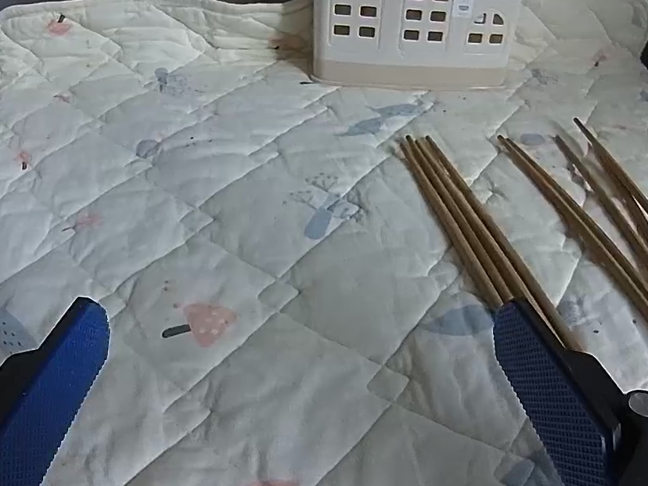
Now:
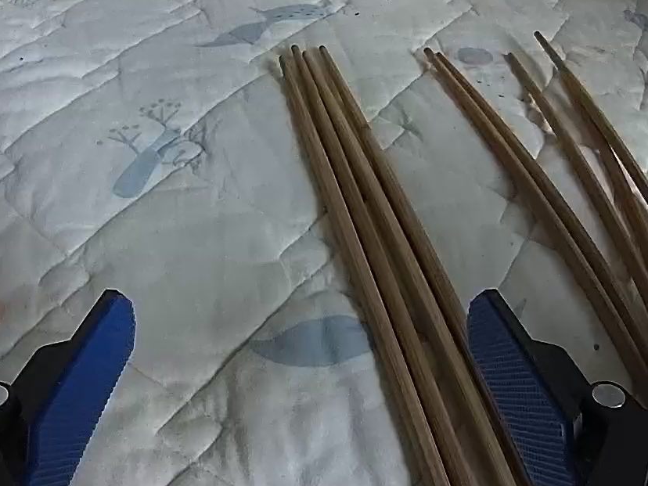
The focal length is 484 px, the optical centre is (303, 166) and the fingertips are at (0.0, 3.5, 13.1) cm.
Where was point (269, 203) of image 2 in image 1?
[415, 241]
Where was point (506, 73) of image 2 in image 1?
[555, 150]
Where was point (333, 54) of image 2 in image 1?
[436, 141]
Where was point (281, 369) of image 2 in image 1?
[443, 337]
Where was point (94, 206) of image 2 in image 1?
[292, 245]
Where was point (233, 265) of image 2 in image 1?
[401, 278]
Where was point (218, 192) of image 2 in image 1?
[379, 235]
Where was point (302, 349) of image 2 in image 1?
[454, 326]
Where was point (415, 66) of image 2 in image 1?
[492, 148]
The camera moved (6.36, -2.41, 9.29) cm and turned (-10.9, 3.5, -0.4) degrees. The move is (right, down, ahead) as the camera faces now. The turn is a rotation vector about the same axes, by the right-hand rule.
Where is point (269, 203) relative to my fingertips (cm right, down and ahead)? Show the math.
Same point in image 1: (415, 241)
Lens distortion: small
Without the rotation = (415, 241) rotated by (10.9, -3.5, 0.4) degrees = (383, 149)
Shift in x = 383 - 269 = 114 px
Pixels from centre = 383 - 303 = 80 px
Depth = (focal length * move right - pixels from centre * move ahead) / shift = (484 * 6.36 - 80 * 9.29) / 114 = (3078.24 - 743.2) / 114 = 2335.04 / 114 = 20.5 cm
Right of the camera = (x - centre x) * depth / focal length = (269 - 303) * 20.5 / 484 = -1.4 cm
Down from the camera = (y - centre y) * depth / focal length = (203 - 166) * 20.5 / 484 = 1.6 cm
From the fingertips = (right, down, depth) - fingertips = (-1.4, 1.6, 20.5) - (0.0, 3.5, 13.1) = (-1.4, -1.9, 7.4) cm
Would closing now pinch that exact spot? no
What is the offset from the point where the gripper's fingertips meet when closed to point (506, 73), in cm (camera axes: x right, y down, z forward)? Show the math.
Same point in image 1: (555, 150)
Lens distortion: too large to triangulate
Estimated depth: about 27.0 cm
Right of the camera: about 12.3 cm
Down from the camera: about -5.6 cm
From the fingertips = (right, down, depth) - fingertips = (12.3, -5.6, 27.0) - (0.0, 3.5, 13.1) = (12.3, -9.1, 13.9) cm
Would closing now pinch that exact spot? no
